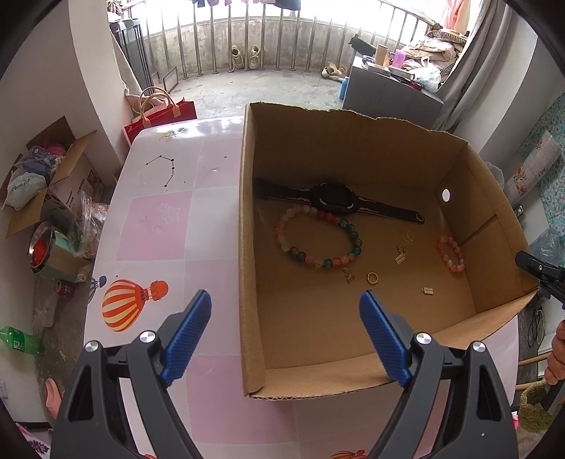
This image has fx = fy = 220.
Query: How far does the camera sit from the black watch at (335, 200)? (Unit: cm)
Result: Maybe 23.0 centimetres.
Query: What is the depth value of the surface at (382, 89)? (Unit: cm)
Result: 84.5 centimetres or so.
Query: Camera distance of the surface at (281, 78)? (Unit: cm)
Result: Close to 145.8 centimetres.
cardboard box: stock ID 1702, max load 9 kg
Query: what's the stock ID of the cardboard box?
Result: The cardboard box's stock ID is 1702.
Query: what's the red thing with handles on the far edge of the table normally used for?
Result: It's a handbag, used for carrying personal items.
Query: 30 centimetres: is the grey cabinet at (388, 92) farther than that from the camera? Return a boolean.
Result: true
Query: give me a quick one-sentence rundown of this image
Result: A gripper camera looks down at an open cardboard box holding a black watch, beaded bracelets and small jewelry pieces on a pink and white table, with a cluttered room and balcony behind.
